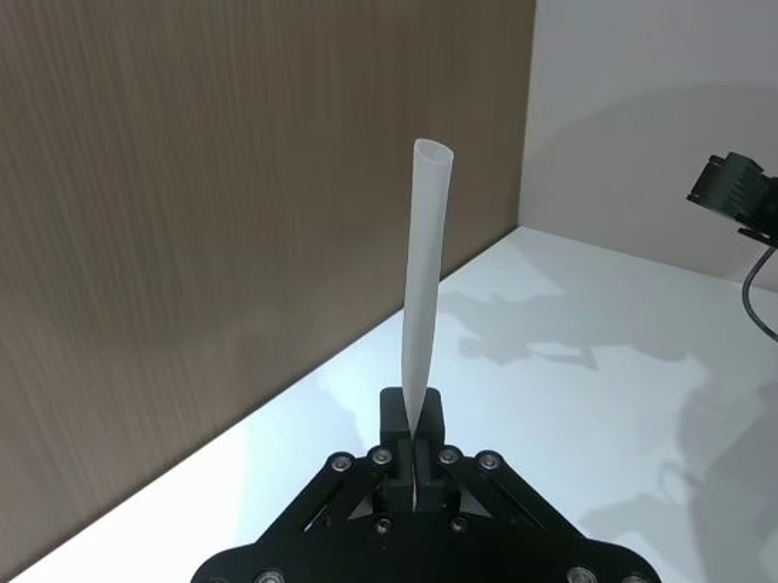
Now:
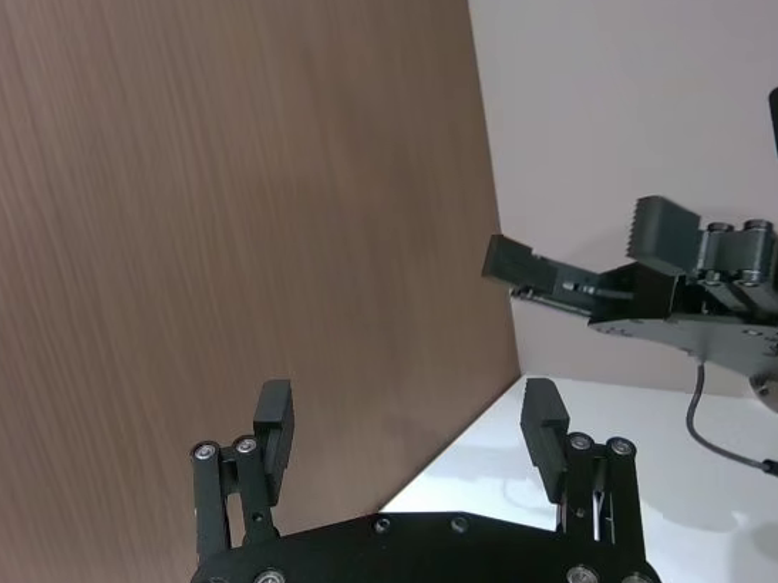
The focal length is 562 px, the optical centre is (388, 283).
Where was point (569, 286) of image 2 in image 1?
moved
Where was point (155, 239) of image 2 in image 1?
[182, 18]
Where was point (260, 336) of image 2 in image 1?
[281, 145]
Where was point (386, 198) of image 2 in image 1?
[425, 14]
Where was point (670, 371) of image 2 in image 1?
[667, 245]
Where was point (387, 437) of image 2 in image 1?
[387, 266]
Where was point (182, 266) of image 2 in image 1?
[209, 55]
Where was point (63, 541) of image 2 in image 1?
[82, 318]
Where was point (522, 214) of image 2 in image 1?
[559, 58]
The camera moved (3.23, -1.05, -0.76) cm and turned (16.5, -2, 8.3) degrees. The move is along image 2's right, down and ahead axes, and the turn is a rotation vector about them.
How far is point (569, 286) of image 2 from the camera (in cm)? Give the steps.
In image 1: it moved, so can't triangulate
Depth by eye: about 23.8 cm
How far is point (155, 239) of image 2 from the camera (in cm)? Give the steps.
In image 1: (182, 18)
Lens distortion: small
Without the rotation = (182, 18) rotated by (-16.5, 2, -8.3) degrees = (197, 225)
Parallax in x = 197 - 155 = 42 px
Pixels from centre = 197 - 388 = -191 px
Depth = (focal length * move right - pixels from centre * move ahead) / parallax = (562 * 3.23 - (-191) * (-0.76)) / 42 = (1815.26 - 145.16) / 42 = 1670.1 / 42 = 39.8 cm
